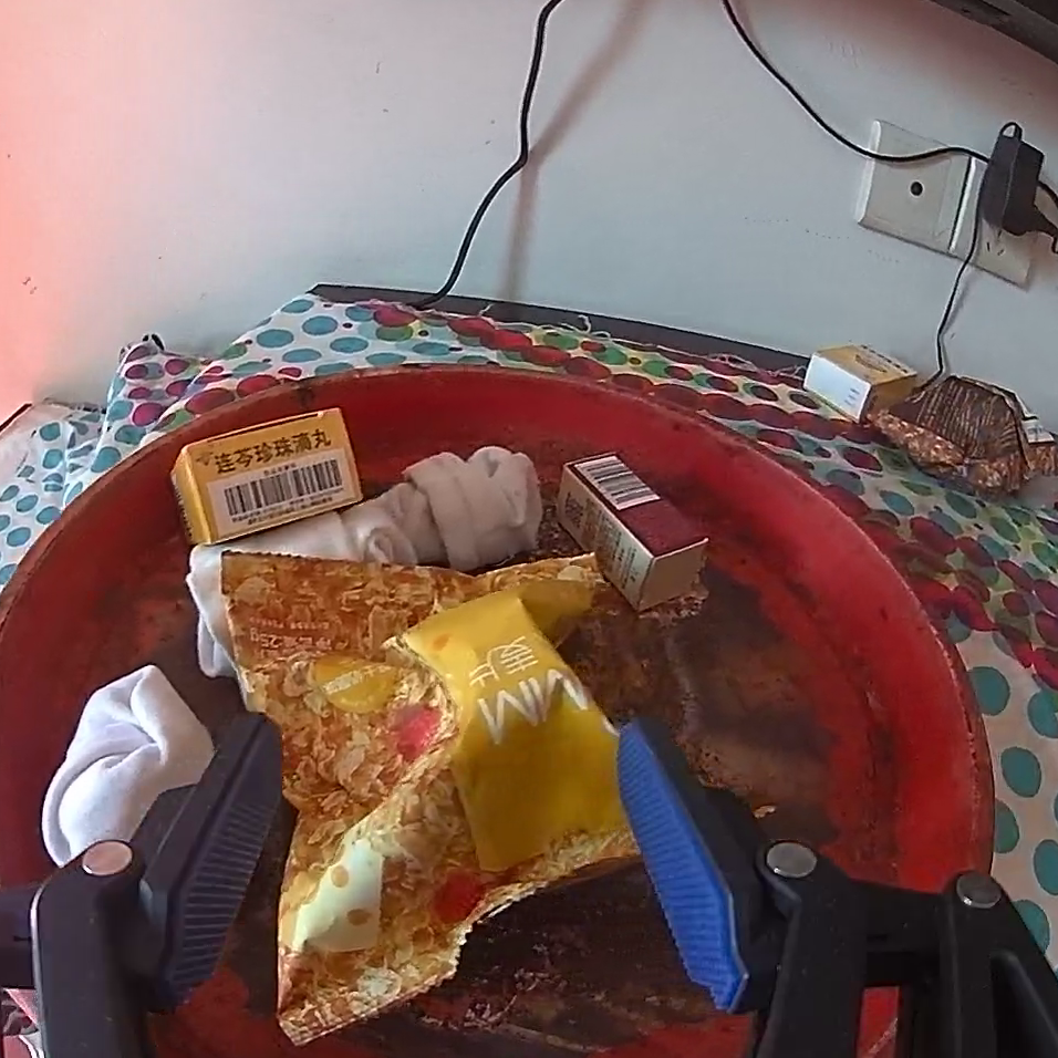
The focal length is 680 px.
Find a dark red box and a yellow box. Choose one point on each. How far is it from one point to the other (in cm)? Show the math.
Dark red box: at (632, 529), depth ≈ 24.1 cm
Yellow box: at (267, 474), depth ≈ 19.3 cm
Difference in the image plane ≈ 12.0 cm
Depth difference = 24.1 − 19.3 = 4.8 cm
Straight-line distance = √(difference in the image plane² + depth difference²) = √(12.0² + 4.8²) = 12.9 cm
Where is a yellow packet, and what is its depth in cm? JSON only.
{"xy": [527, 750], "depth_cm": 13.1}
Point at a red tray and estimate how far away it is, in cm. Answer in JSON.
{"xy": [881, 573], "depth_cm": 22.3}
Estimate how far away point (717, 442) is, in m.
0.284
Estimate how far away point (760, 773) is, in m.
0.194
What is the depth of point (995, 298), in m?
0.384
